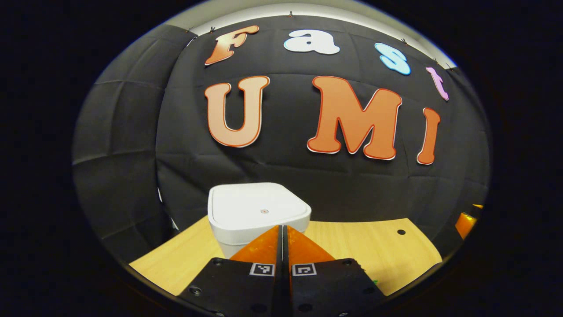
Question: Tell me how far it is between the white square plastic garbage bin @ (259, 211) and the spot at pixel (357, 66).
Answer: 64.3 cm or so.

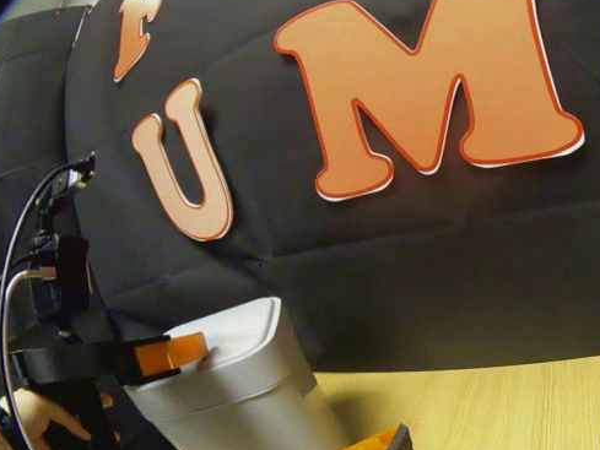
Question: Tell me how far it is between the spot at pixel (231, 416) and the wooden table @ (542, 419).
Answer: 41.8 cm or so.

